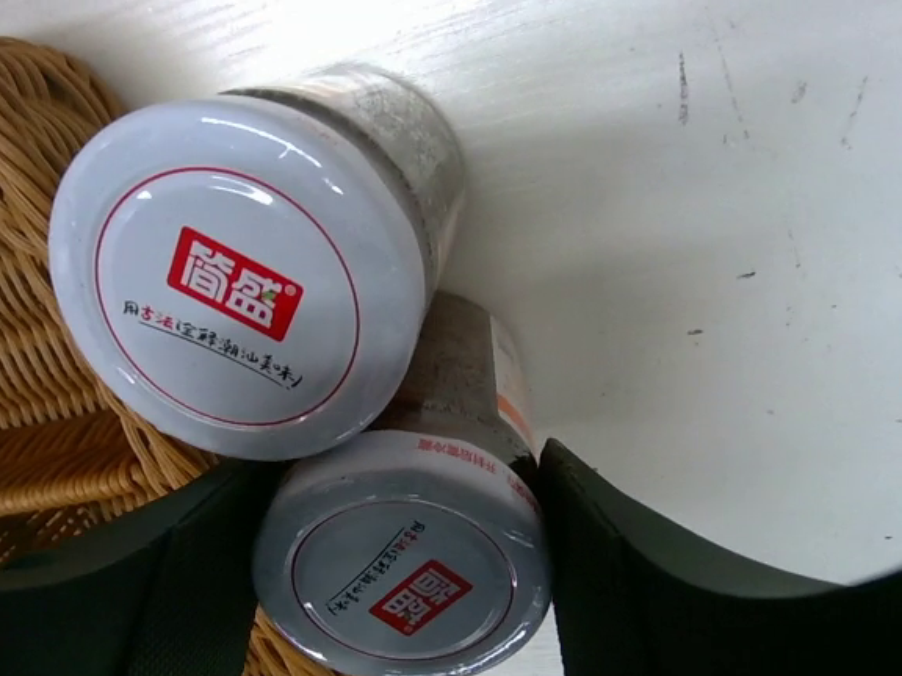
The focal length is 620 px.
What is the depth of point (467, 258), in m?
0.185
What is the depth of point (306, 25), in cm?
16.0
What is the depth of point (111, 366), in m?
0.107
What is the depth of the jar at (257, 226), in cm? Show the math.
True span ≈ 6.0 cm
Opposite edges: (232, 92), (302, 456)
Span in pixels = √((302 - 232)² + (456 - 92)²) = 371 px
Depth = focal length · true span / span in pixels = 620 · 6.0 / 371 = 10.0 cm
